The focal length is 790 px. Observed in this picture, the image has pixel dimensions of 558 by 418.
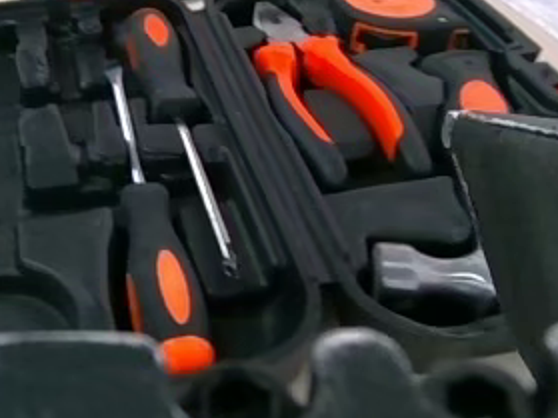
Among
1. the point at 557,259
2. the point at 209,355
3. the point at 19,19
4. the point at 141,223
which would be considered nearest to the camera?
the point at 557,259

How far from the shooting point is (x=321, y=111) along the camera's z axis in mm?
349

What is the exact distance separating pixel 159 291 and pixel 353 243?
7.1cm

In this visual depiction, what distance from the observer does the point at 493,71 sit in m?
0.380

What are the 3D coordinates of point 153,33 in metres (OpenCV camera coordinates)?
(-0.061, -0.086, 0.373)

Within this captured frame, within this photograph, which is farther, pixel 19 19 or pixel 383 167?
pixel 19 19

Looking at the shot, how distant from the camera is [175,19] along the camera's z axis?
0.398 metres

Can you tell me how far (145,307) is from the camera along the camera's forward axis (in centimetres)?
25.5

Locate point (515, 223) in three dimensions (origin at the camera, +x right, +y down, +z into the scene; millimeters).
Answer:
(26, 1, 93)

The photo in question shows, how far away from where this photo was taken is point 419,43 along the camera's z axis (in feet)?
1.293

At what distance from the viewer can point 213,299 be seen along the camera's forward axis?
0.897 feet

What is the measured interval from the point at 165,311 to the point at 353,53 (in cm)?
19.8

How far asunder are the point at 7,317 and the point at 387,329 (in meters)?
0.121

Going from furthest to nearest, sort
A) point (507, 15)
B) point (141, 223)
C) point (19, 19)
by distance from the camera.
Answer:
1. point (507, 15)
2. point (19, 19)
3. point (141, 223)

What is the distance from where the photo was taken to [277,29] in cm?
39.3

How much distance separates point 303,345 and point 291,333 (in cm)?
1.5

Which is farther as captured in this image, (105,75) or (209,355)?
(105,75)

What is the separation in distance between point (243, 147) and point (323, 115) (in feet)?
0.166

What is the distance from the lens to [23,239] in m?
0.272

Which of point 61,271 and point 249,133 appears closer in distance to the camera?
point 61,271

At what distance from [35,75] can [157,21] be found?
6.8cm

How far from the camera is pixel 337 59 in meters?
0.365

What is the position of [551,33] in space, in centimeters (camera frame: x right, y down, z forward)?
(14.8, -9.8, 45.0)
